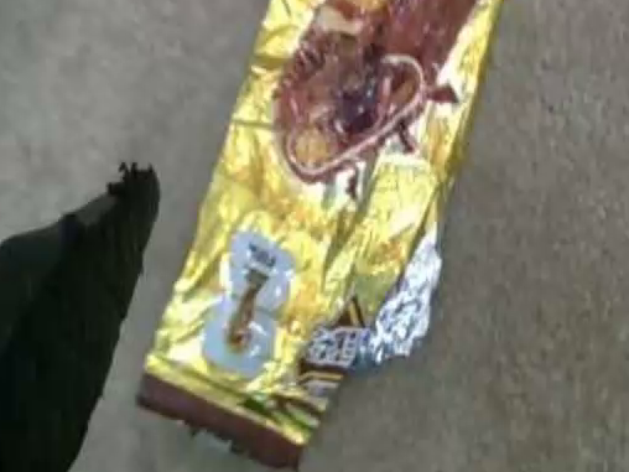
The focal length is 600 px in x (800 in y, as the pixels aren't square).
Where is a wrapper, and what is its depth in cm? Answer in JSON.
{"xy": [355, 104], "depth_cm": 18.7}
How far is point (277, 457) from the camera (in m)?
0.17
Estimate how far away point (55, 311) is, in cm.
8.5
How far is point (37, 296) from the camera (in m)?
0.08
